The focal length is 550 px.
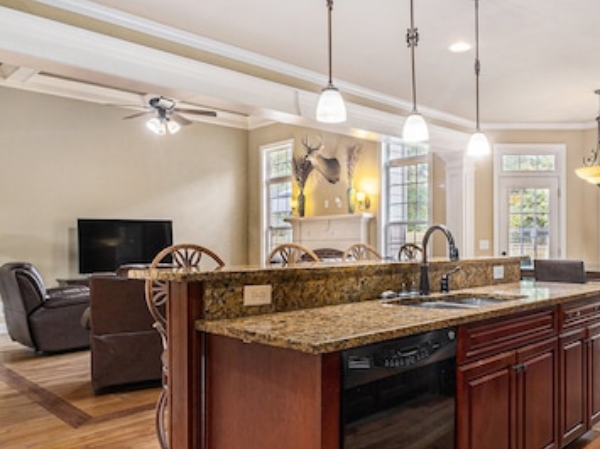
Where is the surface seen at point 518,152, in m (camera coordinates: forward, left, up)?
(6.98, -2.88, 0.95)

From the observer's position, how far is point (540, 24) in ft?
12.6

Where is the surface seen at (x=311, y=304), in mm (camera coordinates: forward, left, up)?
(2325, -57, -344)

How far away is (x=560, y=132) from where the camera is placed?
691cm

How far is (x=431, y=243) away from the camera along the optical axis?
7.38 metres

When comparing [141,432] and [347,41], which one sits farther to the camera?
[347,41]

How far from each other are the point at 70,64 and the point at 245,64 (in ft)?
4.49

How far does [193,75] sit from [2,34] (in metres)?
1.23

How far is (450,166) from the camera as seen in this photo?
277 inches

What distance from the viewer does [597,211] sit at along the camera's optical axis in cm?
664

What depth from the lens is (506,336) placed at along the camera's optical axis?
2.25 m

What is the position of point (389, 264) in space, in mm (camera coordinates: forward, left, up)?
(2736, -460, -203)

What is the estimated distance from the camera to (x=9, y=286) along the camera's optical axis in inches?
241

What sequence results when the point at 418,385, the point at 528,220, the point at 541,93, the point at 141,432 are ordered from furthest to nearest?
the point at 528,220 > the point at 541,93 > the point at 141,432 > the point at 418,385

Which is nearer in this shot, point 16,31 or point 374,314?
point 374,314

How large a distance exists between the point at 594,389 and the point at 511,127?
4.79 meters

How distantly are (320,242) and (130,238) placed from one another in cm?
278

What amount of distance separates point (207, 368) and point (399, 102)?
4530 mm

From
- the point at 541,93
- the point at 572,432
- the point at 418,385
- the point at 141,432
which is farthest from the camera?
the point at 541,93

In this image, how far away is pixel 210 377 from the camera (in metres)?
1.94

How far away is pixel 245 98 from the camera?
468 centimetres

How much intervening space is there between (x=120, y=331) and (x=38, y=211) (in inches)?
165

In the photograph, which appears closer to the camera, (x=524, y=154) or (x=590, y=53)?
(x=590, y=53)
